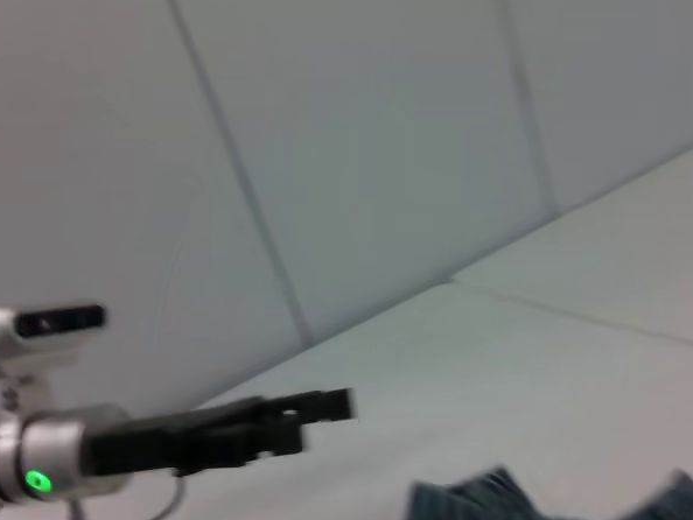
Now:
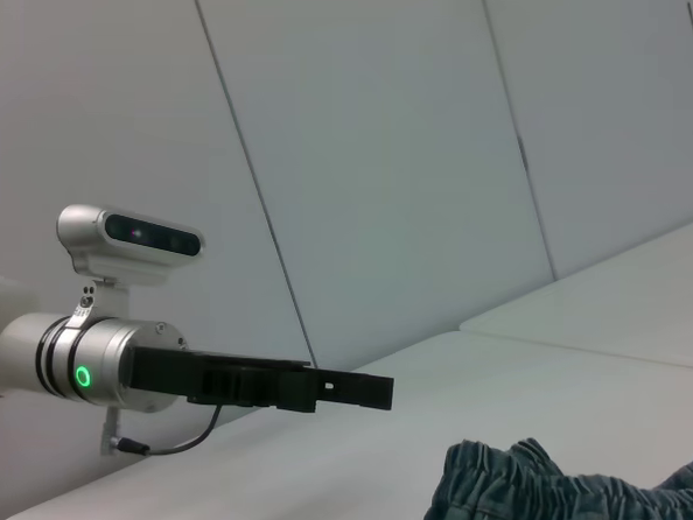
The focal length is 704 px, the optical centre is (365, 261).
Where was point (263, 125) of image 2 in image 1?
[229, 82]
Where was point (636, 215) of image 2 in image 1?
[639, 142]
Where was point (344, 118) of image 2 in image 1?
[318, 66]
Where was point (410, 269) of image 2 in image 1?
[398, 222]
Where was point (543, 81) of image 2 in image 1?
[535, 3]
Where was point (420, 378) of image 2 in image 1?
[409, 344]
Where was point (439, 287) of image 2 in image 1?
[430, 237]
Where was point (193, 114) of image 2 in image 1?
[152, 77]
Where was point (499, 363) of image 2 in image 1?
[489, 327]
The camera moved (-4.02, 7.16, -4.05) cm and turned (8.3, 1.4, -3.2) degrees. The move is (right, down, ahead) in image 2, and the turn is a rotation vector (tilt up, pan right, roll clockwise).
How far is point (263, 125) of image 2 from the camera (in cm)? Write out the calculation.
Match in image 1: (229, 82)
Lens distortion: small
With the camera's turn undone = (229, 82) rotated by (-8.3, -1.4, 3.2) degrees = (222, 179)
Shift in y = 179 − 125 = 54 px
Pixels from centre = 179 − 261 = -82 px
Depth = (focal length × move down − pixels from centre × move ahead) ÷ shift = (704 × 7.16 − (-82) × (-4.05)) ÷ 54 = (5040.64 − 332.1) ÷ 54 = 4708.54 ÷ 54 = 87.2 cm
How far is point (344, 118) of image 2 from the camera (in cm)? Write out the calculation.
Match in image 1: (318, 66)
Lens distortion: small
With the camera's turn undone = (318, 66) rotated by (-8.3, -1.4, 3.2) degrees = (310, 169)
Shift in y = 169 − 118 = 51 px
Pixels from centre = 169 − 261 = -92 px
Depth = (focal length × move down − pixels from centre × move ahead) ÷ shift = (704 × 7.16 − (-92) × (-4.05)) ÷ 51 = (5040.64 − 372.6) ÷ 51 = 4668.04 ÷ 51 = 91.5 cm
